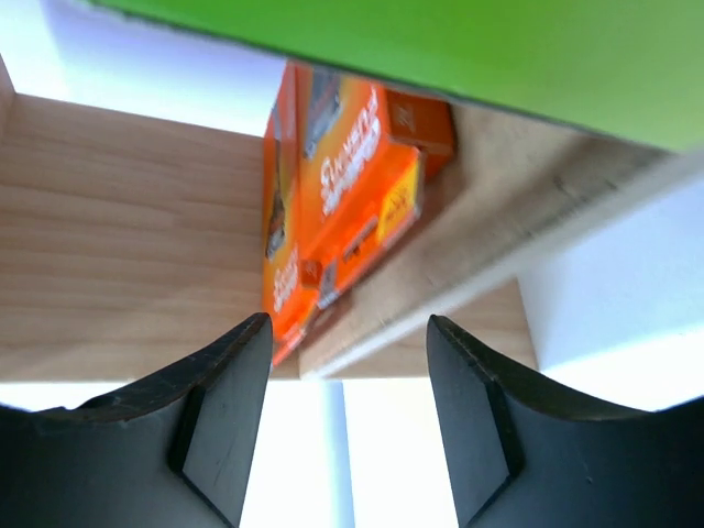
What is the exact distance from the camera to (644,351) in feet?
0.950

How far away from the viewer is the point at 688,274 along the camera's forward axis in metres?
0.268

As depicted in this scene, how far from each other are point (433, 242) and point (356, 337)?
7.6cm

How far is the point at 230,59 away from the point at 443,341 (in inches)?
13.34

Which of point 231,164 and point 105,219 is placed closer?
point 105,219

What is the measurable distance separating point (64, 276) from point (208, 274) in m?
0.086

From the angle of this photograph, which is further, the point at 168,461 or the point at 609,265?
the point at 609,265

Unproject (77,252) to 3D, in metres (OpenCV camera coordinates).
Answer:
(-0.174, -0.006, 0.274)

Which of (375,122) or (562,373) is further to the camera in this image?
(562,373)

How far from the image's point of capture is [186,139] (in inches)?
13.22

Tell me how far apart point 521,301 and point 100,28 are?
0.418 meters

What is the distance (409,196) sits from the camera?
0.137 m

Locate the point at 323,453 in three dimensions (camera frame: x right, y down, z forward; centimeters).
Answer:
(-4.6, 33.9, 76.6)

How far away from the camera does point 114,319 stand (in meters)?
0.267

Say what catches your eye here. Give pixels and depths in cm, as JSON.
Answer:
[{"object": "orange packs", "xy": [352, 187], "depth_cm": 16.3}]

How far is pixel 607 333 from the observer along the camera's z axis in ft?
1.034

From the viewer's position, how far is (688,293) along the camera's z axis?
0.267 meters

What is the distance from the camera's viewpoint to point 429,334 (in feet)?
0.454
